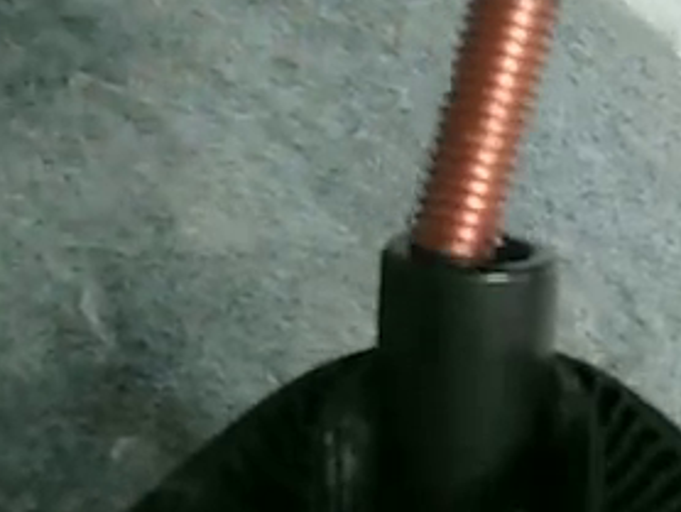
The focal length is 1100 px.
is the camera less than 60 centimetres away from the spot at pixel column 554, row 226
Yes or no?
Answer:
Yes
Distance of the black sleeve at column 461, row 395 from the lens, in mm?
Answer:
114 millimetres
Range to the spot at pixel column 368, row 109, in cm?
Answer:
33.1 centimetres
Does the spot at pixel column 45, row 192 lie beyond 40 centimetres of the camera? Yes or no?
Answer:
No
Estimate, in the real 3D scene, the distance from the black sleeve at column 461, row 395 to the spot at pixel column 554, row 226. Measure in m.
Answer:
0.230 metres
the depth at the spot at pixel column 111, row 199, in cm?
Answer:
26.4 centimetres
